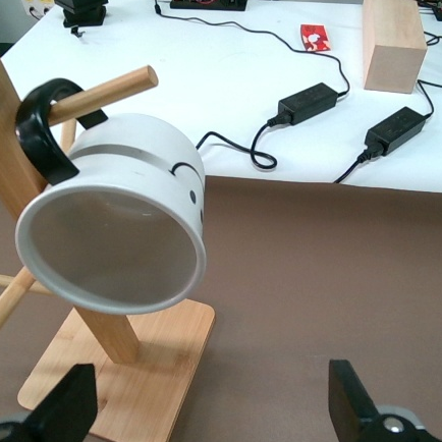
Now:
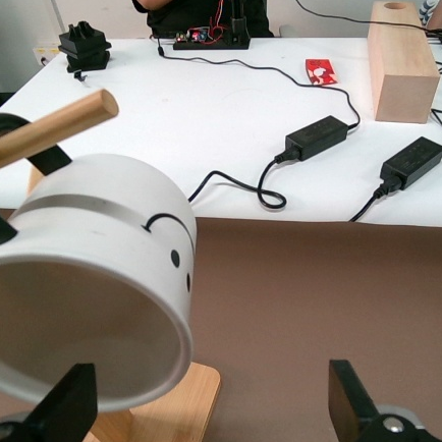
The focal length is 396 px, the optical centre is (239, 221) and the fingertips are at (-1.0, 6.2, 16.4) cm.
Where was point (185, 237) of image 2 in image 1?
[198, 182]
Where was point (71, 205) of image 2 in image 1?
[116, 152]
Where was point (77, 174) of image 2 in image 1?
[117, 129]
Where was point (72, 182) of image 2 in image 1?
[114, 135]
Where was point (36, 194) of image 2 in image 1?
[83, 142]
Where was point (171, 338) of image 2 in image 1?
[189, 256]
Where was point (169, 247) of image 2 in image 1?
[188, 188]
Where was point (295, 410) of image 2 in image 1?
[279, 341]
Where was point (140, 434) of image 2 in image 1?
[146, 356]
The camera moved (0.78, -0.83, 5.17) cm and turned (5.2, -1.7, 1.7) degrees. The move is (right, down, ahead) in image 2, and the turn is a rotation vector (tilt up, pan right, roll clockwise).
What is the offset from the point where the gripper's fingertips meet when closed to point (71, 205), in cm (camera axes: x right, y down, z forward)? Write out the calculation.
In image 1: (116, 152)
Lens distortion: small
Without the rotation = (116, 152) rotated by (-5.2, 1.7, -1.7) degrees = (129, 192)
Disparity in x = 129 - 71 = 58 px
Pixels from centre = 129 - 239 = -110 px
Depth = (focal length · move right - pixels from centre · move ahead) / disparity = (396 · 0.78 - (-110) · 5.17) / 58 = (308.88 - (-568.7)) / 58 = 877.58 / 58 = 15.1 cm
Right of the camera = (x - centre x) · depth / focal length = (71 - 239) · 15.1 / 396 = -6.4 cm
Down from the camera = (y - centre y) · depth / focal length = (205 - 221) · 15.1 / 396 = -0.6 cm
From the fingertips = (right, down, depth) - fingertips = (-6.4, -0.6, 15.1) - (-1.0, 6.2, 16.4) = (-5.4, -6.8, -1.3) cm
Between the fingers? no
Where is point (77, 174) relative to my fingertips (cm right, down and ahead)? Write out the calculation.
In image 1: (117, 129)
Lens distortion: small
Without the rotation = (117, 129) rotated by (-5.2, 1.7, -1.7) degrees = (130, 170)
Disparity in x = 130 - 77 = 53 px
Pixels from centre = 130 - 239 = -109 px
Depth = (focal length · move right - pixels from centre · move ahead) / disparity = (396 · 0.78 - (-109) · 5.17) / 53 = (308.88 - (-563.53)) / 53 = 872.41 / 53 = 16.5 cm
Right of the camera = (x - centre x) · depth / focal length = (77 - 239) · 16.5 / 396 = -6.8 cm
Down from the camera = (y - centre y) · depth / focal length = (174 - 221) · 16.5 / 396 = -2.0 cm
From the fingertips = (right, down, depth) - fingertips = (-6.8, -2.0, 16.5) - (-1.0, 6.2, 16.4) = (-5.8, -8.2, 0.1) cm
Between the fingers? no
